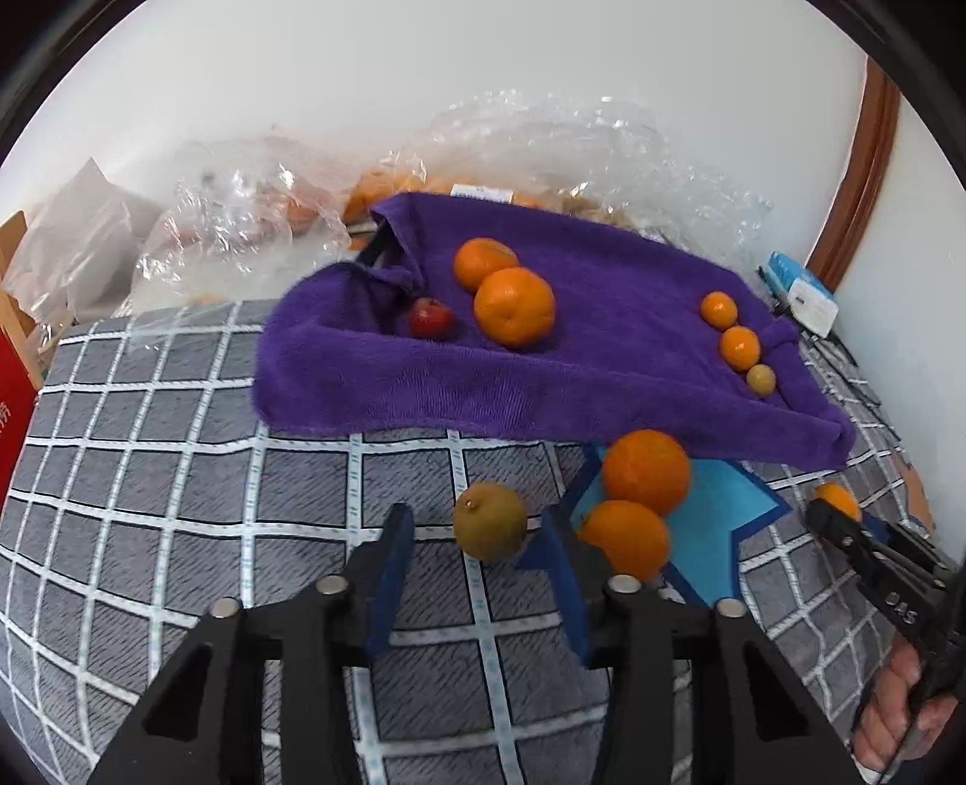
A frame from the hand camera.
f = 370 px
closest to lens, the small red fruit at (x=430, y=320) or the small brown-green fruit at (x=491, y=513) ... small brown-green fruit
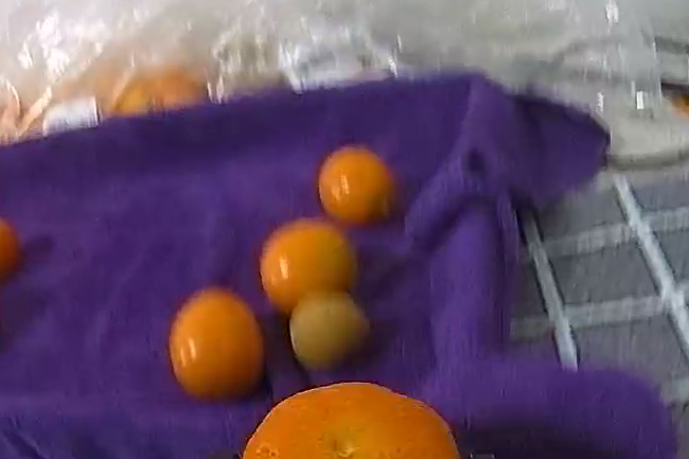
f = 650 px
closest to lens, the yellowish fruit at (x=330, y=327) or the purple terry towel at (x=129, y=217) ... yellowish fruit
